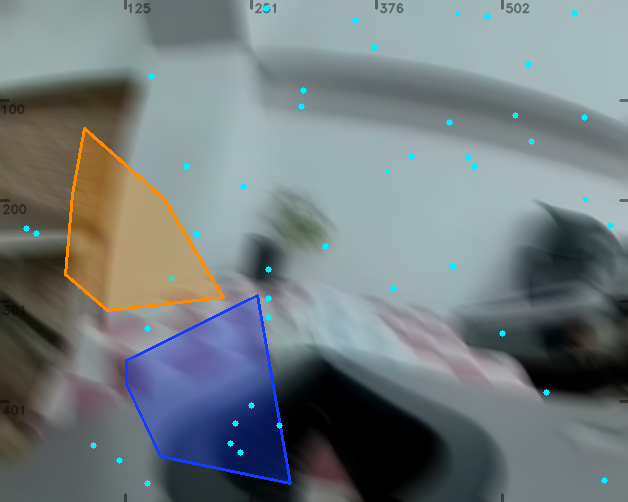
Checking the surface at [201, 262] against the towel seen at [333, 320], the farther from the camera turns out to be the surface at [201, 262].
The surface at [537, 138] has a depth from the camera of 30.5 inches.
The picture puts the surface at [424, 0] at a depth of 25.6 inches.
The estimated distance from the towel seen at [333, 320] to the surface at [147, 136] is 34.6 inches.
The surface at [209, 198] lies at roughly 31.2 inches from the camera.
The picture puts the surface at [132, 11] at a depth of 34.6 inches.
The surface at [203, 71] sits 30.2 inches from the camera.
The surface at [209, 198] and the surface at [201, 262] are 7.8 inches apart.
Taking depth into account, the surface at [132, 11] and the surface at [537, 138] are 70.1 inches apart.
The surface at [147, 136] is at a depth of 32.4 inches.
